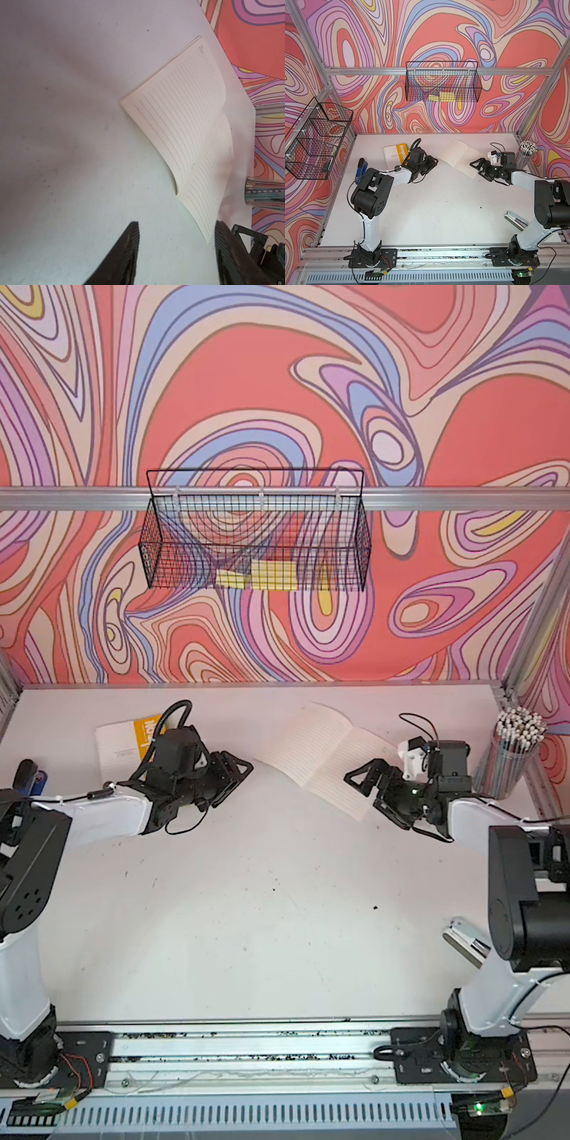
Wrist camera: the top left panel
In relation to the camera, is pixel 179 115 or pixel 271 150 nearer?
pixel 179 115

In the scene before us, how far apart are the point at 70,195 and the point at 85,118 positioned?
52 mm

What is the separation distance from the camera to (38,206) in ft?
0.376

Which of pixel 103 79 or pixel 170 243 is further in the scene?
pixel 170 243

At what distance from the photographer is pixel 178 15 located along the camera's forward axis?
20.8cm

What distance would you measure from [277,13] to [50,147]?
411 mm

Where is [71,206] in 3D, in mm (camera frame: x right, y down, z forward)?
(-48, 43, 127)

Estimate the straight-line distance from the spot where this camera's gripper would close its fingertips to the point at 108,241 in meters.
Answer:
0.075

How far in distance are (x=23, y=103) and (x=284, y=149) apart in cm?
70.4

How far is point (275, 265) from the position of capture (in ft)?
0.765

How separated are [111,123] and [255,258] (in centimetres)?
33.2

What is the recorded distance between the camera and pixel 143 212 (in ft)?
0.555

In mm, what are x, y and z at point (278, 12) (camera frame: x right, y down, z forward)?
(253, -231, 250)

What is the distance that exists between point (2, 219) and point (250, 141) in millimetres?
564

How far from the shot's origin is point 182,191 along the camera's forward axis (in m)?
0.213

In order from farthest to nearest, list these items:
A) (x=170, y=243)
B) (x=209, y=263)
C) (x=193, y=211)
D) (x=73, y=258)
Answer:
(x=209, y=263), (x=193, y=211), (x=170, y=243), (x=73, y=258)

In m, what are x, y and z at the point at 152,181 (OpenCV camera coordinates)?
(0.013, 0.040, 0.177)

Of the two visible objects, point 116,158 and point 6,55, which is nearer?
point 6,55

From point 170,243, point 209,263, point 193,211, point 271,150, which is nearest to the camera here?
point 170,243

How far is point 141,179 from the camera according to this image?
0.547 feet

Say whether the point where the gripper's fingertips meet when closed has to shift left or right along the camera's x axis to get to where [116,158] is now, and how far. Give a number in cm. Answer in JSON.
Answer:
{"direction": "left", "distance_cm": 4.2}

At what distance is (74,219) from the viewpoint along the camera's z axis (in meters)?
0.128

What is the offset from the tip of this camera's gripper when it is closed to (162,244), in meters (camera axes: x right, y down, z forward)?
(0.005, 0.064, 0.095)

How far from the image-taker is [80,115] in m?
0.130

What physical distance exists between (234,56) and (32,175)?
0.458 metres

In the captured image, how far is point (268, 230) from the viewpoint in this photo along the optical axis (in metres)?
0.488

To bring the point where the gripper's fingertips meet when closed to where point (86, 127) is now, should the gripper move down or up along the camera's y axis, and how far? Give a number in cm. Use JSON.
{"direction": "up", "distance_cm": 6.0}
